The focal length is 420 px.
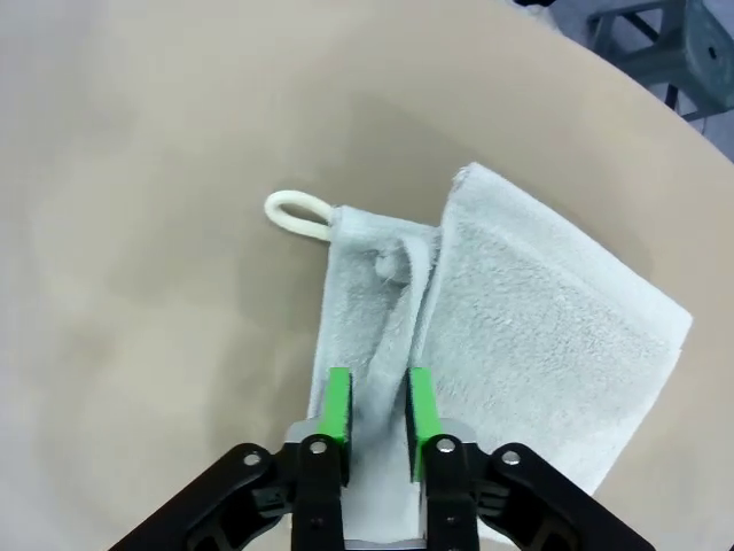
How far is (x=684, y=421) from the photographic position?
244mm

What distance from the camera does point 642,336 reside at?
16.2cm

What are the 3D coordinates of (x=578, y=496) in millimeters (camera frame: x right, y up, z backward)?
(49, -49, -79)

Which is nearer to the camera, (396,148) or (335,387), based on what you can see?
(335,387)

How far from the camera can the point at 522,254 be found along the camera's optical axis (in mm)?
150

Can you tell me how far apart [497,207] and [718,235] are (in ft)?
0.65

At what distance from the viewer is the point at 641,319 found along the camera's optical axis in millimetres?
160

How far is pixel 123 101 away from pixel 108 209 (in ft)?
0.15

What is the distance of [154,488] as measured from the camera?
18.9cm

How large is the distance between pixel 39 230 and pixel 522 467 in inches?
8.29

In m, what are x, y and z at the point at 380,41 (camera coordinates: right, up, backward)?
(0.005, 0.101, -0.153)

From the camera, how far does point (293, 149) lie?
159 mm

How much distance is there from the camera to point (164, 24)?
13.6cm

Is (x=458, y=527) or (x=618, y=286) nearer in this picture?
(x=458, y=527)

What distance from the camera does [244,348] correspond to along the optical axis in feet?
0.58

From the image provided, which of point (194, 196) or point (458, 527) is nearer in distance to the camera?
point (458, 527)

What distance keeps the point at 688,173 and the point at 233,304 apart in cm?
26.4

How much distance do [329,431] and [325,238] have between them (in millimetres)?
82

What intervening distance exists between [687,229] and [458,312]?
0.572ft

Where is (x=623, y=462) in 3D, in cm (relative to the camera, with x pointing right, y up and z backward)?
(18.4, -12.8, -24.0)

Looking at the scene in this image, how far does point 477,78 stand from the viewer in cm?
16.2
